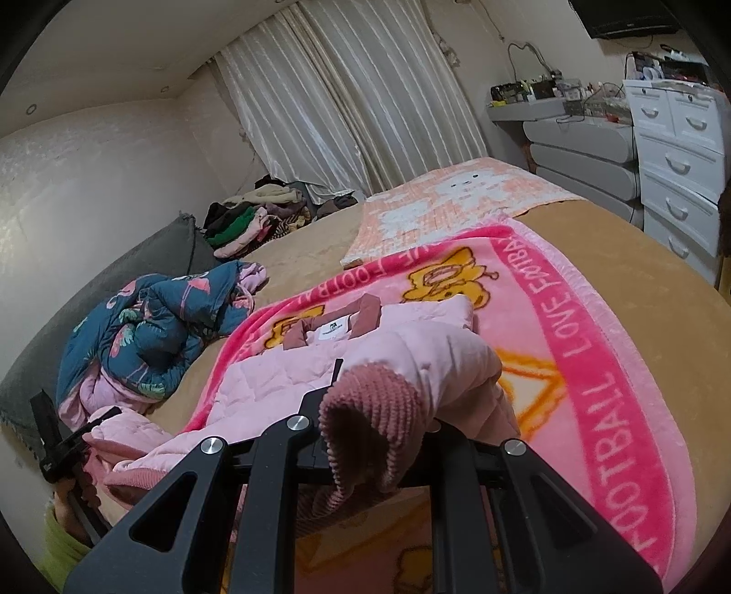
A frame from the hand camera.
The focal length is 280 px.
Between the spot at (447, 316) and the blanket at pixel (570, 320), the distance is 0.20 meters.
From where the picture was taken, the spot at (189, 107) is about 2.24 meters away.
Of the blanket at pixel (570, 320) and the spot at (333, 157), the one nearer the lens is the blanket at pixel (570, 320).
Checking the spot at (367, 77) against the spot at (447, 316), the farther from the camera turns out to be the spot at (367, 77).
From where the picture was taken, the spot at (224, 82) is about 2.11 meters away.
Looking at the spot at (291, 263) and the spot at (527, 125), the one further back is the spot at (527, 125).
